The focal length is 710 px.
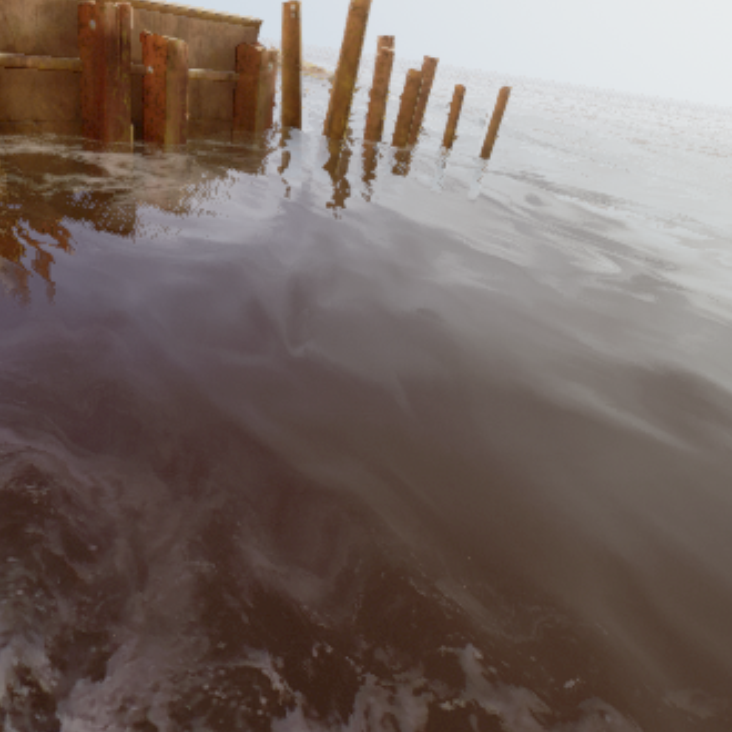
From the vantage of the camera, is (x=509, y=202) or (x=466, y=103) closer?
(x=509, y=202)

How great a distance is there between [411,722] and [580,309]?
643 centimetres

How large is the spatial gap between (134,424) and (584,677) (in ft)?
9.76

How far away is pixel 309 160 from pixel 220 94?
6.33 metres

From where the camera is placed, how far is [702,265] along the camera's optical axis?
11.7m

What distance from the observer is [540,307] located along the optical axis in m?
8.18

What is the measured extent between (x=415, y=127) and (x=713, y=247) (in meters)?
5.91

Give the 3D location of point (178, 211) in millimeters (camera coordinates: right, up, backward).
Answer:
(-2395, 1928, -9149)

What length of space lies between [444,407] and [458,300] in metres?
2.82

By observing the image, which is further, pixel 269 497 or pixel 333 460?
pixel 333 460

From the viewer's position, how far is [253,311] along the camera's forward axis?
6.68 metres

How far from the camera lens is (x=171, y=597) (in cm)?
308

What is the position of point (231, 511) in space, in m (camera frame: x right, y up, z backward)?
(-0.73, -0.79, -3.75)

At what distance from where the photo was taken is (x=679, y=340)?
25.6ft

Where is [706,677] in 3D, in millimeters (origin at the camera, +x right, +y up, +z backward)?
(1530, -1409, -3140)

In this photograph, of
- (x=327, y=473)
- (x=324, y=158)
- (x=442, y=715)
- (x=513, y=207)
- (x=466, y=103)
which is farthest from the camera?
(x=466, y=103)

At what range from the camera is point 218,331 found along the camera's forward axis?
6.09m

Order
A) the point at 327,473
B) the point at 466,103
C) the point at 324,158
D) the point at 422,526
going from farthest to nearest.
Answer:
the point at 466,103 > the point at 324,158 > the point at 327,473 > the point at 422,526

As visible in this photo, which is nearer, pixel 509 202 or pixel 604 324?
pixel 604 324

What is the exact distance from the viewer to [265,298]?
7073 millimetres

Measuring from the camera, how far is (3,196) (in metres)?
7.46

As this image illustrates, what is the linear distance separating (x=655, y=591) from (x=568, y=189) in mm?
15457

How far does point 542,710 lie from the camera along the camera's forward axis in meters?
2.81
